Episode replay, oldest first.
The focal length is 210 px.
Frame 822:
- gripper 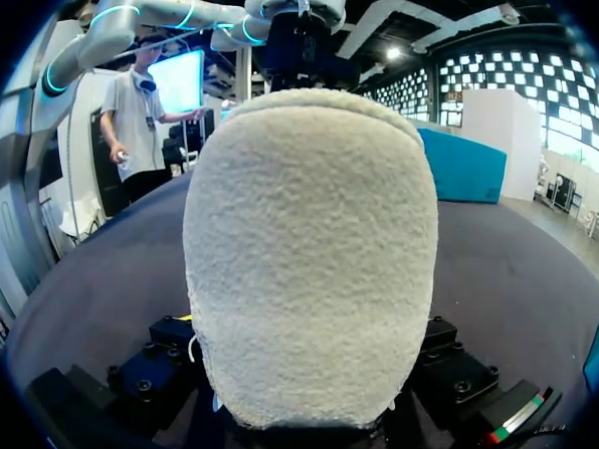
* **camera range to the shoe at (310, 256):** 46mm
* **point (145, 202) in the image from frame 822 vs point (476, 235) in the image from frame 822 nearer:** Point (476, 235) in the image from frame 822
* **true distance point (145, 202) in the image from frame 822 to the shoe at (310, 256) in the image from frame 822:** 517mm
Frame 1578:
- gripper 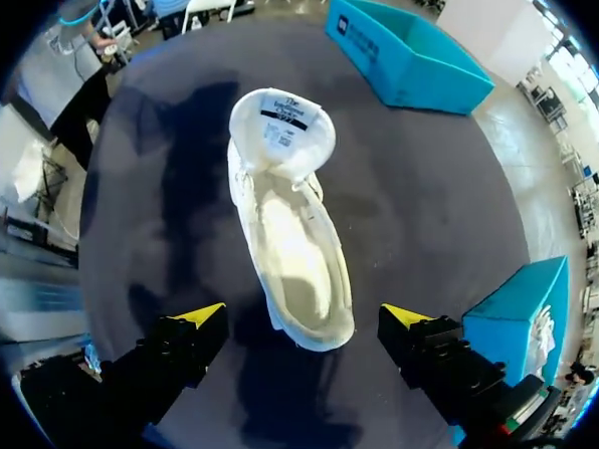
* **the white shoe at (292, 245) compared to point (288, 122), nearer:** Point (288, 122)
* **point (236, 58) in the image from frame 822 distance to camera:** 4591mm
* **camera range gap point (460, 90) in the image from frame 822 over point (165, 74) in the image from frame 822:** 2294mm
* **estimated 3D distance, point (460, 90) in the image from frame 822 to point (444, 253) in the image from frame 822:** 6670mm
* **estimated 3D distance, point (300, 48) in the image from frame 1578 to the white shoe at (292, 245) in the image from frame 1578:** 477mm
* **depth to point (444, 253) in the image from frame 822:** 197mm
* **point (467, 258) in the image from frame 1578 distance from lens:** 276mm
